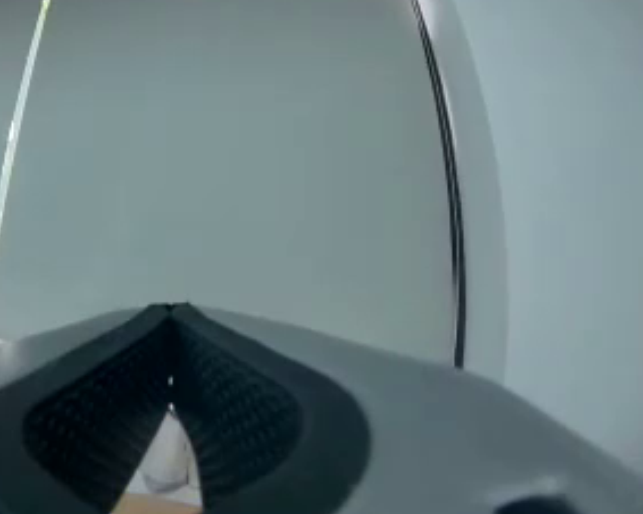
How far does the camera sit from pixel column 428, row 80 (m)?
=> 1.280 m
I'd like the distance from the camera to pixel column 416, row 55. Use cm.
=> 127.2 cm
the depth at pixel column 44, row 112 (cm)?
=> 100.6 cm
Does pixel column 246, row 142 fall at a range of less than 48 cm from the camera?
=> no
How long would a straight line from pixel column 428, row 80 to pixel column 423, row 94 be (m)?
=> 0.064 m
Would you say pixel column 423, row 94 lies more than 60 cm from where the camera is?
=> yes
